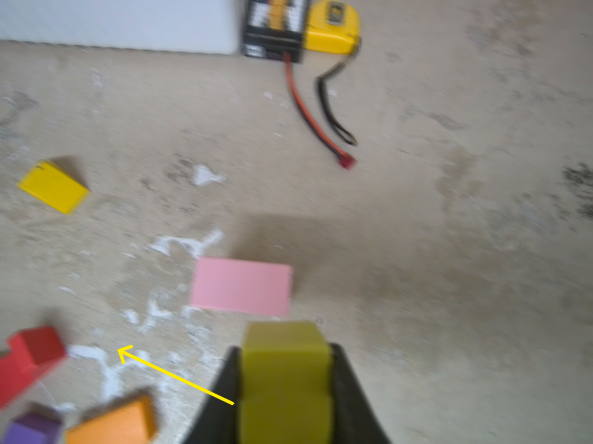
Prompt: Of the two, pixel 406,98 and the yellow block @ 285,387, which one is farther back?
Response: pixel 406,98

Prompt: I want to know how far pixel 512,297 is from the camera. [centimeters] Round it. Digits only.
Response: 24

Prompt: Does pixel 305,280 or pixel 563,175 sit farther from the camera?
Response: pixel 563,175

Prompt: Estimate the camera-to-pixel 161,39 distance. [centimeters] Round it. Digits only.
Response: 26

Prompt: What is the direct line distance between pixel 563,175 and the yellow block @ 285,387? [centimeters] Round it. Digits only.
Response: 35

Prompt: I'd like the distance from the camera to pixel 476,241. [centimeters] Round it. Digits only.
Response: 25

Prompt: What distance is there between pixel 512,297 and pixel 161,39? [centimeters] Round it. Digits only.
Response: 42

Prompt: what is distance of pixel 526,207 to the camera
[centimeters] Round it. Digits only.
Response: 26

